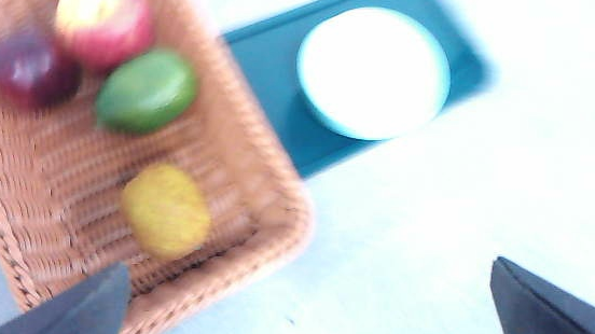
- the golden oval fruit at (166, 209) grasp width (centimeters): 5.4
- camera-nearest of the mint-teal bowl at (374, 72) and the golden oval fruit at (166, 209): golden oval fruit
